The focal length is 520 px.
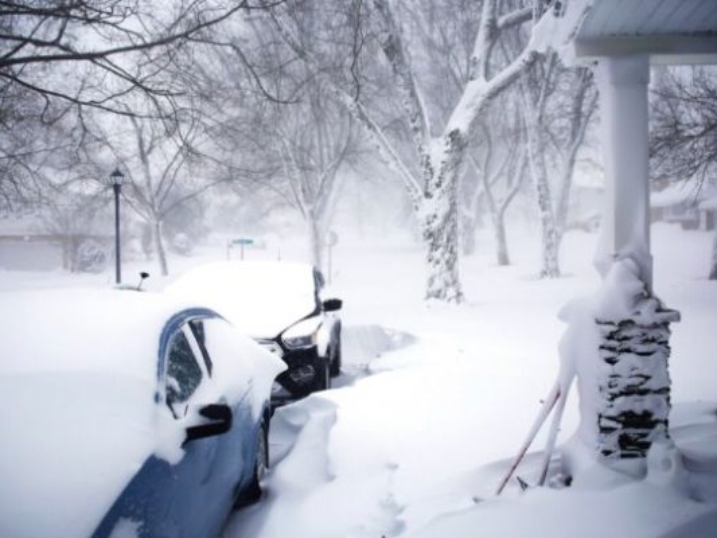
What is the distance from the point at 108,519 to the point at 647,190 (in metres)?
3.65

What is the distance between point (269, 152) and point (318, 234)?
4493 millimetres

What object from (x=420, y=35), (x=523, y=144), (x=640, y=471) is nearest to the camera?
(x=640, y=471)

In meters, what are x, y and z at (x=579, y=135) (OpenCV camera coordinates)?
(9.39, -5.70, 22.17)

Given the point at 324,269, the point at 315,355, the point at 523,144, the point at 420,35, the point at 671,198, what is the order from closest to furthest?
the point at 315,355 < the point at 420,35 < the point at 523,144 < the point at 324,269 < the point at 671,198

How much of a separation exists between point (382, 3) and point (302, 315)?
8.47 metres

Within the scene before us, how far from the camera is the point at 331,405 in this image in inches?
226

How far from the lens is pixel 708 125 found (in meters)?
11.1

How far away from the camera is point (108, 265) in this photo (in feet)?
132

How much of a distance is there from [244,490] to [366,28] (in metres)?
11.2

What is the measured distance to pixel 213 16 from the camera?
9298 millimetres

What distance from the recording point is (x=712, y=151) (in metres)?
11.1

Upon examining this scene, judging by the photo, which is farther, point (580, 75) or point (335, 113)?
point (335, 113)

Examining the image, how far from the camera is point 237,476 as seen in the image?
11.5 ft

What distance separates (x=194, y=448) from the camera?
2816 millimetres

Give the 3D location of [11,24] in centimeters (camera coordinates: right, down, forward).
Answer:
(-659, -464, 996)

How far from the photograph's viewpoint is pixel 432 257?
1336 centimetres

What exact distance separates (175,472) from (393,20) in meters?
12.1

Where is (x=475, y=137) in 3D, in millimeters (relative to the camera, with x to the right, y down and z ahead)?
(6488, -7269, 28912)

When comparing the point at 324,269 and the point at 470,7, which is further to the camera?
the point at 324,269

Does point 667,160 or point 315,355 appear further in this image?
point 667,160

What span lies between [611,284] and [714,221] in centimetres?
4986

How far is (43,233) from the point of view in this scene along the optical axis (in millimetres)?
38306
